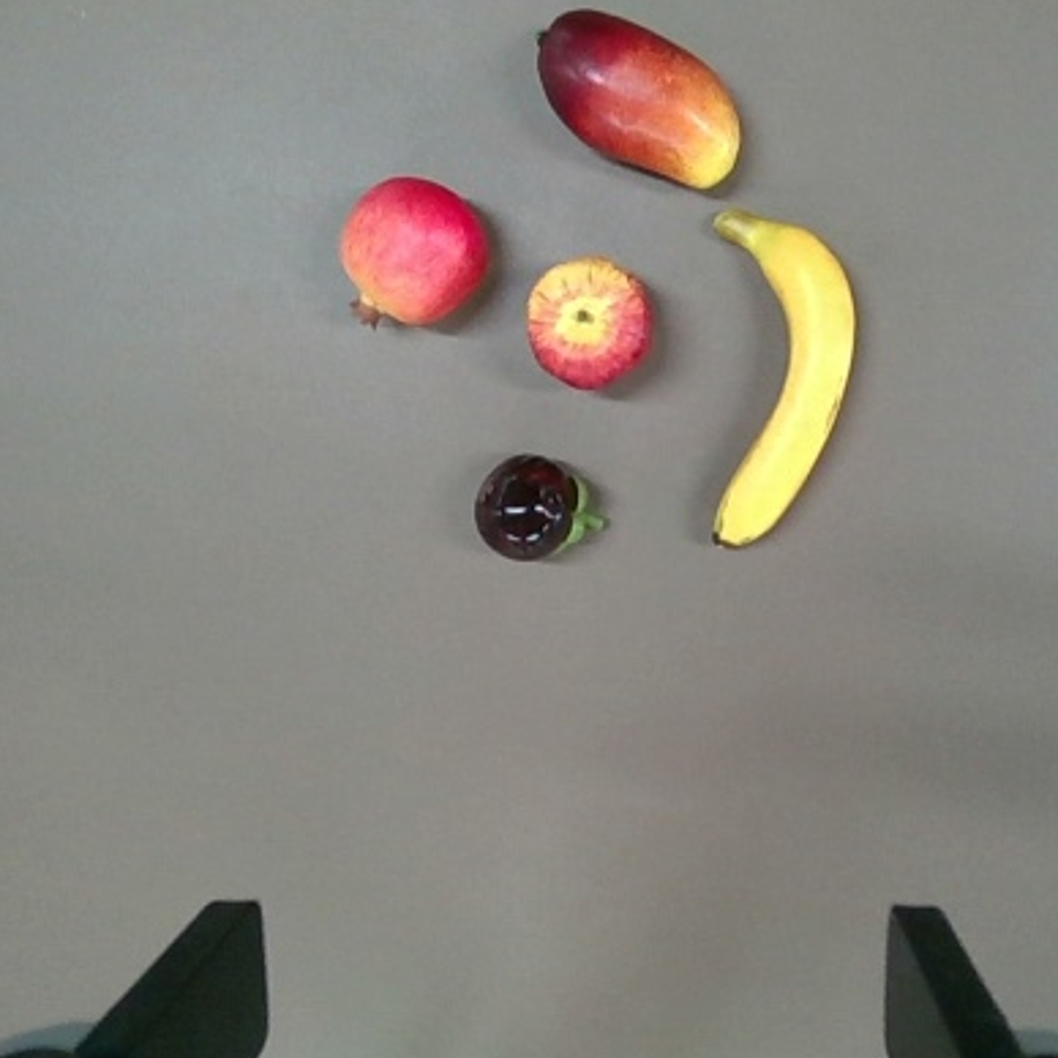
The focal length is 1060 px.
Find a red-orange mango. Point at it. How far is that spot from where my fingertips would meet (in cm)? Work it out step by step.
Where the fingertips would meet: at (574, 962), depth: about 16.4 cm
Red-orange mango: at (639, 102), depth: about 55.7 cm
Forward = object depth - fingertip depth = 55.7 - 16.4 = 39.3 cm
Right of the fingertips: about 0.9 cm
Down from the fingertips: about -30.6 cm
Distance = sqrt(forward^2 + right^2 + down^2) = sqrt(39.3^2 + 0.9^2 + (-30.6)^2) = 49.8 cm
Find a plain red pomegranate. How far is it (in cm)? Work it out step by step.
Position in the image: (413, 252)
Edges: (339, 252), (489, 252)
Size in the image = 489 - 339 = 150 px
Physical size: about 8.1 cm
Depth = focal length * physical size / size in the image = 1060 * 8.1 / 150 = 57.2 cm
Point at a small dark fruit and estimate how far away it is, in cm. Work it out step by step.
Position in the image: (530, 505)
Edges: (481, 538), (581, 478)
Size in the image = sqrt((581 - 481)^2 + (538 - 478)^2) = 117 px
Physical size: about 6.8 cm
Depth = focal length * physical size / size in the image = 1060 * 6.8 / 117 = 61.6 cm
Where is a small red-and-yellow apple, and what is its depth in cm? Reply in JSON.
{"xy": [587, 325], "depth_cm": 56.8}
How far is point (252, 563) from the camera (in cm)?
67.1
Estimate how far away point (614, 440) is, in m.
0.642
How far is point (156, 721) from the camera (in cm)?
69.6
